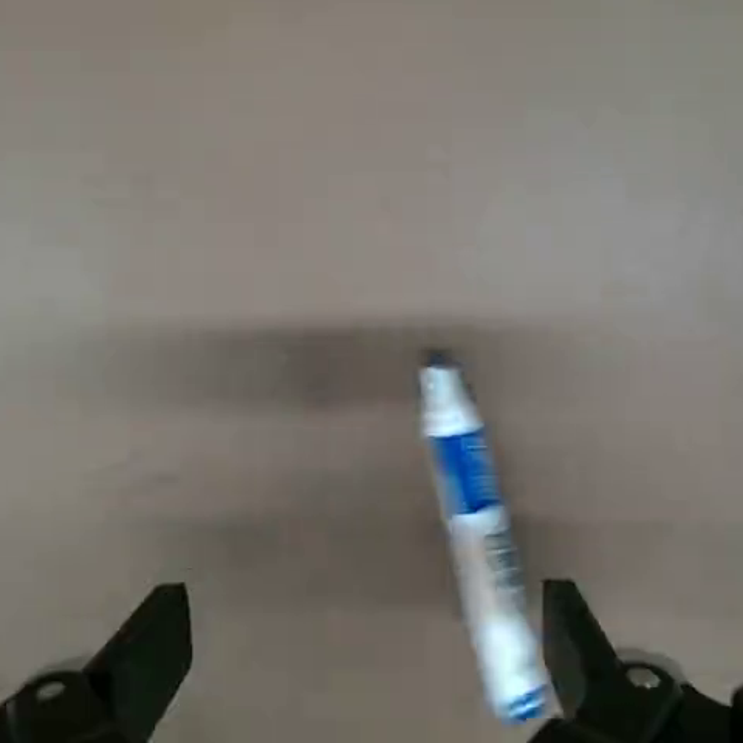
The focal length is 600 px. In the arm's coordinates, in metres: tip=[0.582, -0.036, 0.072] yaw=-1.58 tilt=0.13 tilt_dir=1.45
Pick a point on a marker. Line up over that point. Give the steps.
Marker: pixel (479, 534)
Where the gripper would land: (404, 502)
Gap right in the image ≈ 0.027 m
Gap up in the image ≈ -0.009 m
Image right, in the arm's axes = (cos(yaw), sin(yaw)) = (cos(-1.58), sin(-1.58)) = (-0.009, -1.000)
Image up, in the arm's axes = (-sin(yaw), cos(yaw)) = (1.000, -0.009)
Move = gap right × image right + gap up × image up = 0.027 × (-0.009, -1.000) + (-0.009) × (1.000, -0.009) = (-0.009, -0.027) m
Target = tip + move = (0.582, -0.036) + (-0.009, -0.027) = (0.573, -0.063) m
Distance to move = √((-0.009)² + (-0.027)²) = 0.028 m
Lined up before moving (within 0.02 m)? 0.028 ≥ 0.02, so no
